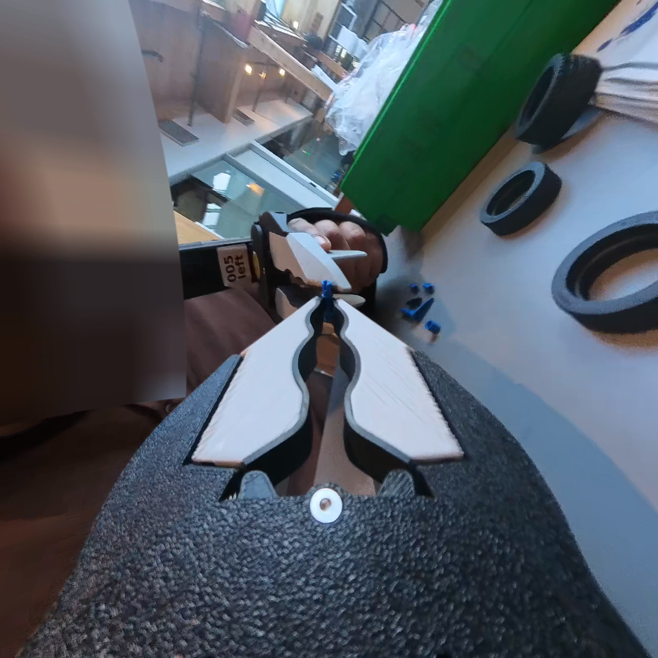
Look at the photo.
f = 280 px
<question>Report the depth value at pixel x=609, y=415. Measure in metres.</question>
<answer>Approximately 0.091 metres.</answer>
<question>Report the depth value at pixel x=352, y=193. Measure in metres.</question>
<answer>Approximately 0.292 metres.</answer>
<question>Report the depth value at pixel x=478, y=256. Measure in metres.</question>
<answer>Approximately 0.196 metres.</answer>
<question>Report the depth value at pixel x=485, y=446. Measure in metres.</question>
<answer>Approximately 0.067 metres.</answer>
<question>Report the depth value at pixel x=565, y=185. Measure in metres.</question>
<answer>Approximately 0.156 metres.</answer>
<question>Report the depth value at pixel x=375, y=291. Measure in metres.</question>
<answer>Approximately 0.342 metres.</answer>
